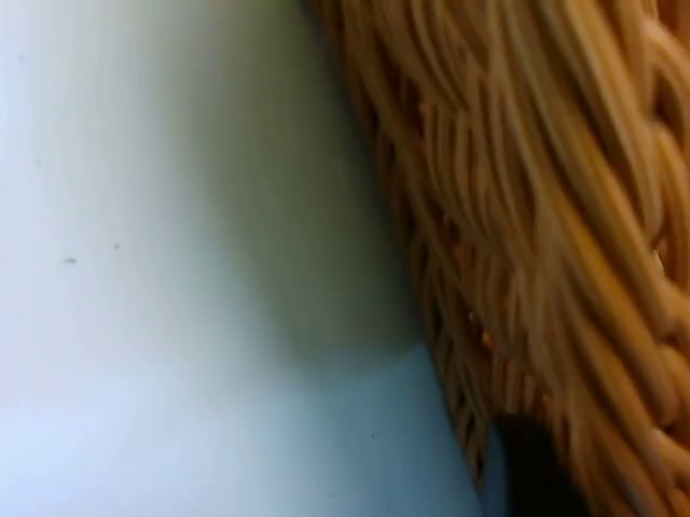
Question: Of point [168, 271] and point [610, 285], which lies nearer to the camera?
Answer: point [610, 285]

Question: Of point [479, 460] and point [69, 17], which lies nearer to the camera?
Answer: point [69, 17]

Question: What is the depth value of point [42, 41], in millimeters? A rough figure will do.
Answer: 95 millimeters

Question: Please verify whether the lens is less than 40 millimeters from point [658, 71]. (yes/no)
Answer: no

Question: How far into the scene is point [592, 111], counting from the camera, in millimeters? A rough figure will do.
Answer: 80 millimeters

